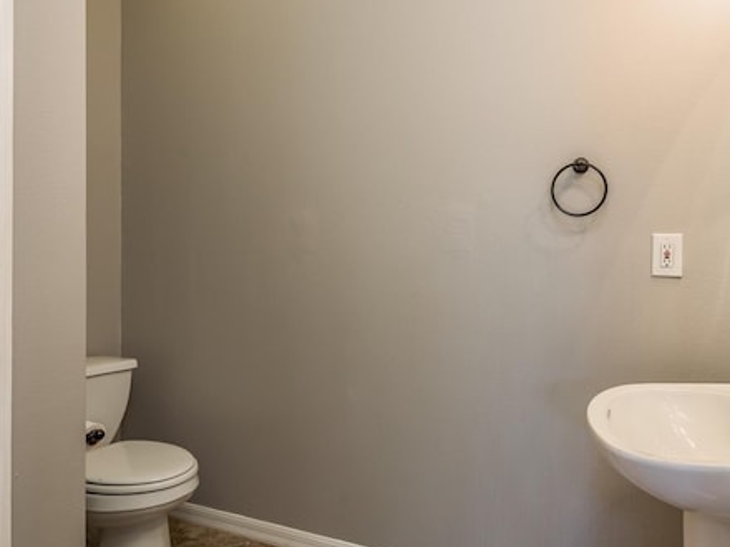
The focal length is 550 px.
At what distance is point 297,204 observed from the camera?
204 centimetres

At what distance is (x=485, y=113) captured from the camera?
169cm

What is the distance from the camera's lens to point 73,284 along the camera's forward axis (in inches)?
51.6

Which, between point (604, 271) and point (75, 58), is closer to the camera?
point (75, 58)

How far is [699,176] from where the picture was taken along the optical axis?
1426mm

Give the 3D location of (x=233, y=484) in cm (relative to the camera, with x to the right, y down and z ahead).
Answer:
(-51, 83, 225)

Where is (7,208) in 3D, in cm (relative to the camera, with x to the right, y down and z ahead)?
(-71, -13, 116)

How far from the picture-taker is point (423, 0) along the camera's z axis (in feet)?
5.77

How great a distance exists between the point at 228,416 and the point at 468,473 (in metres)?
0.99

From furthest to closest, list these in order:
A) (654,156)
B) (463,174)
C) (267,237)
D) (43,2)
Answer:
(267,237) → (463,174) → (654,156) → (43,2)

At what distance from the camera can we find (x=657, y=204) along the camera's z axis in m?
1.48

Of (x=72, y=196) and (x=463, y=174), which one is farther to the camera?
(x=463, y=174)

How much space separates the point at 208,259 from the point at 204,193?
266mm

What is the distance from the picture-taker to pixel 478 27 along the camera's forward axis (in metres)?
1.68

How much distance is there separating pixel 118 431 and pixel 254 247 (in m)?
1.05

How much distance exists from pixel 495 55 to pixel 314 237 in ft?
2.89

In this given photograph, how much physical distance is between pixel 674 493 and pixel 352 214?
1297 mm

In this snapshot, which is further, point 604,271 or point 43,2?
point 604,271

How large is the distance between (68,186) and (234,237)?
2.94 ft

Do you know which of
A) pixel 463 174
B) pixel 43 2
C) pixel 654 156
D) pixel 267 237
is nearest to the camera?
pixel 43 2

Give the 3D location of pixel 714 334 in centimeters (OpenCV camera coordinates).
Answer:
(96, 17, 144)

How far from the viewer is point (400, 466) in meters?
1.90

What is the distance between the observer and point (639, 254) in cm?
151
